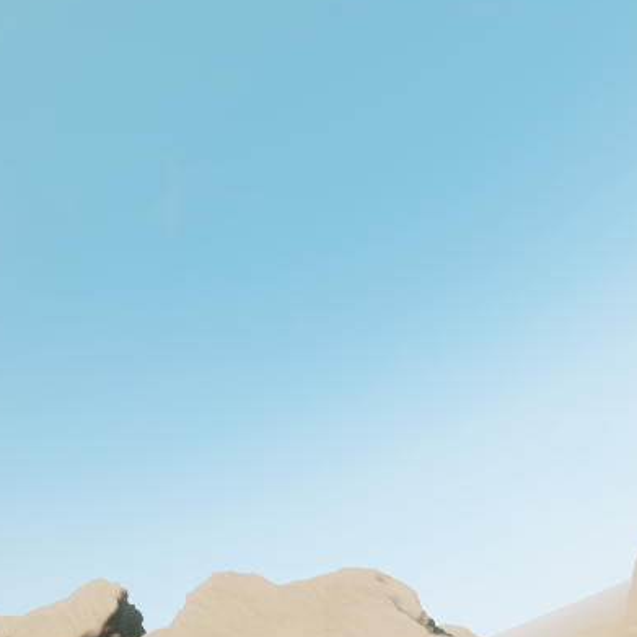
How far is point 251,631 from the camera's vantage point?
73.0 m

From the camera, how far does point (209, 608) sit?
7830cm

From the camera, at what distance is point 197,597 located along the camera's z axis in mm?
81689

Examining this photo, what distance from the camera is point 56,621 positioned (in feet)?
277

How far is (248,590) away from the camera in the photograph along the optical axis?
78.1m

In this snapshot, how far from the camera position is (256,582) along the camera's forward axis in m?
79.5
